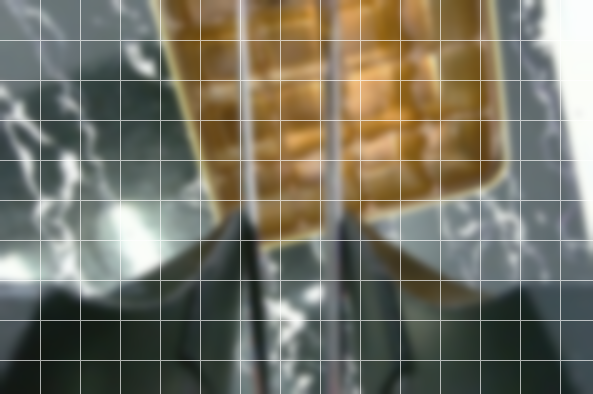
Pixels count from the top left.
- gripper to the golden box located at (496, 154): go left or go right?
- right
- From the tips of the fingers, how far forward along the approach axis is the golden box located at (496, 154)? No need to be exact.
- ~8 centimeters
